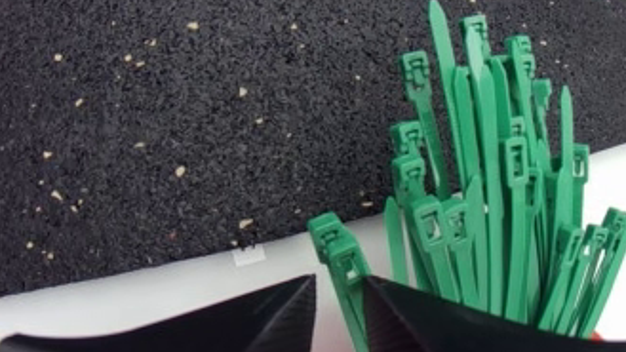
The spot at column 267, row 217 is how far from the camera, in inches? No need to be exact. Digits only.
8

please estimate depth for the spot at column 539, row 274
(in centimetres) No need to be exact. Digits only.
13

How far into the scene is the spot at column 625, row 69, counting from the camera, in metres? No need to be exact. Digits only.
0.23

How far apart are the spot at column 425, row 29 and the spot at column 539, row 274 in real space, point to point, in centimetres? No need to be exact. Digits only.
14

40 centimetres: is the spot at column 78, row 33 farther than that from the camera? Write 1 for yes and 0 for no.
0

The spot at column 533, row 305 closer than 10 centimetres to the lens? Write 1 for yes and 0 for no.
0

